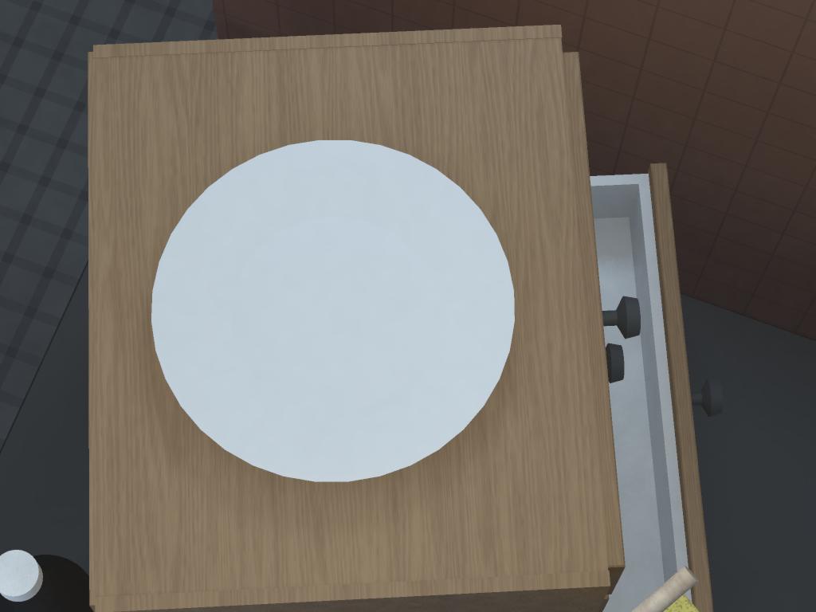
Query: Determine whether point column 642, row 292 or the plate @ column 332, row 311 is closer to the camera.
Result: plate @ column 332, row 311
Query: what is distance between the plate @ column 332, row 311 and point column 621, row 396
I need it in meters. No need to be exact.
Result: 0.4
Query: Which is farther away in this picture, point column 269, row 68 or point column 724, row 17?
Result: point column 724, row 17
